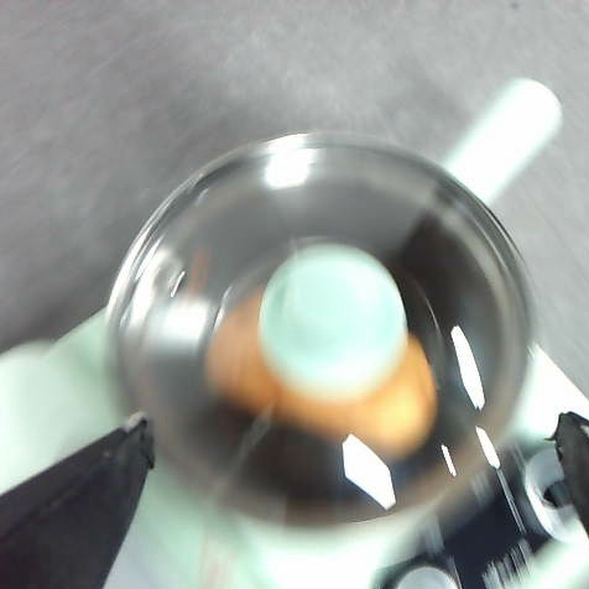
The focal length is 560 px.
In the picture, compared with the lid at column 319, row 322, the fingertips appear lower.
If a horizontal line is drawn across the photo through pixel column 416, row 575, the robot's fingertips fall above it.
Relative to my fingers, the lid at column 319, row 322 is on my left.
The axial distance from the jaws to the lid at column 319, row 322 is 0.05 meters.
